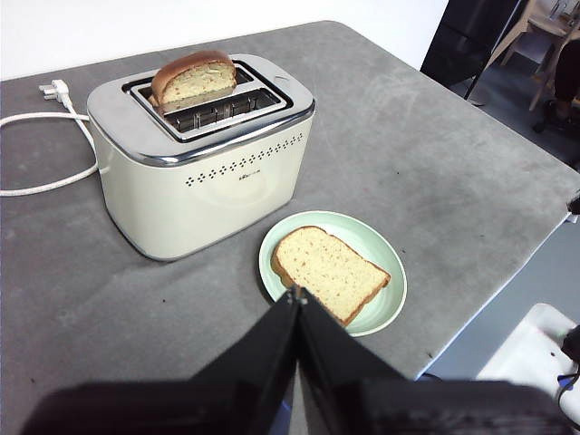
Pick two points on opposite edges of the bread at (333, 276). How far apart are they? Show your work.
Real size ≈ 14.0 cm
Endpoints: (280, 241), (369, 300)
Size in the image = sqrt((369 - 280)^2 + (300 - 241)^2) = 107 px
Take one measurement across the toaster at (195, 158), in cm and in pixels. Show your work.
Real size ≈ 25.1 cm
Endpoints: (101, 177), (307, 136)
Size in the image = sqrt((307 - 101)^2 + (177 - 136)^2) = 210 px
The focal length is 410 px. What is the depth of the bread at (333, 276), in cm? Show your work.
Depth = focal length * real size / size in the image = 410 * 14.0 / 107 = 53.6 cm
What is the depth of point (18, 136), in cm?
62.4
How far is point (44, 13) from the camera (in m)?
0.687
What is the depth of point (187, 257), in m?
0.535
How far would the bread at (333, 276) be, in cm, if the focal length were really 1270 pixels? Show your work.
Depth = focal length * real size / size in the image = 1270 * 14.0 / 107 = 166.2 cm
